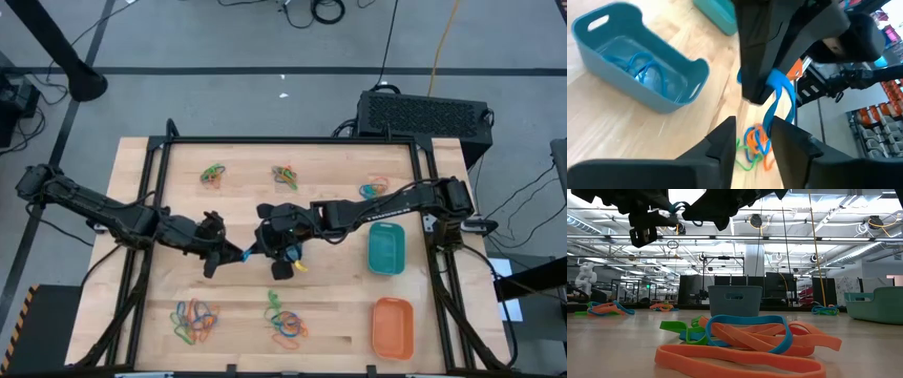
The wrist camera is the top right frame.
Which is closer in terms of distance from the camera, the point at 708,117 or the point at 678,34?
the point at 708,117

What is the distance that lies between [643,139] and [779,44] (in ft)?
0.696

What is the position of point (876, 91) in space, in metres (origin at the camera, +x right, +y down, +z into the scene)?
(2.630, -0.086, 3.159)

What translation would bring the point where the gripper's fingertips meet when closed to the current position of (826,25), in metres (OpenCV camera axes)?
(0.049, -0.065, 0.001)

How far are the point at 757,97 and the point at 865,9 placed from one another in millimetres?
607

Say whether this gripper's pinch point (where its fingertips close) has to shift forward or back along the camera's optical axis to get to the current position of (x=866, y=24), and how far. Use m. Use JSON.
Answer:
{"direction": "forward", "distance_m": 0.018}

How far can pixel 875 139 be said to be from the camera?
2.953 meters

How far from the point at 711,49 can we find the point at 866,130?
12.349 ft

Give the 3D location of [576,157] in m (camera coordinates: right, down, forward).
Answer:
(-0.169, 0.065, 0.178)

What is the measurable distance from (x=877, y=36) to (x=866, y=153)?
3.627 meters

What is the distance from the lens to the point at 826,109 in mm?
2947

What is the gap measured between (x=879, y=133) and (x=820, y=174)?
12.780 ft

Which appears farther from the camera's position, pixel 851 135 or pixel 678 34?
pixel 851 135

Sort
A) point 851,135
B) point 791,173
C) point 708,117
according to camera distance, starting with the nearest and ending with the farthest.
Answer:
point 791,173 < point 708,117 < point 851,135

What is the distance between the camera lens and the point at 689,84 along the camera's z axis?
11.64 inches

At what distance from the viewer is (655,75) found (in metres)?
0.274

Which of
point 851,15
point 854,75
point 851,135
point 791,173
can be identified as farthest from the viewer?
point 851,135

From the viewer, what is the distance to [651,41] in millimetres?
271

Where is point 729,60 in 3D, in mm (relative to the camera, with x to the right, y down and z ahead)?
(-17, -87, 417)

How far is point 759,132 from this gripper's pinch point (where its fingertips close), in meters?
0.260

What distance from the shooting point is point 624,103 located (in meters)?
0.229

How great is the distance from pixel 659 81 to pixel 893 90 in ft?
13.451

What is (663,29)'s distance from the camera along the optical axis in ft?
1.084

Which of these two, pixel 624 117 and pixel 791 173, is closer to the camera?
pixel 791 173

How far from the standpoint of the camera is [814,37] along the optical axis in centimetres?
11.4

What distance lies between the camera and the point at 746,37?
112mm

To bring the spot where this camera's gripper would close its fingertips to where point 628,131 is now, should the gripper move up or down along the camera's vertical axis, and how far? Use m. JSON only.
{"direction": "down", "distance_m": 0.027}
